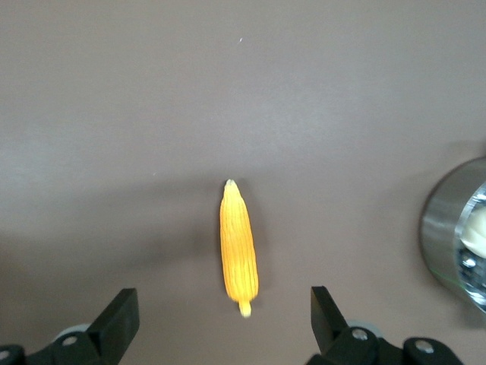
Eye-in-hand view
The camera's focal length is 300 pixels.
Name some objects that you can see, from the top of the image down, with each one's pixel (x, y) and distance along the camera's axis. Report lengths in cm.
1. metal pot: [446, 213]; 41.1 cm
2. yellow corn cob: [238, 257]; 41.0 cm

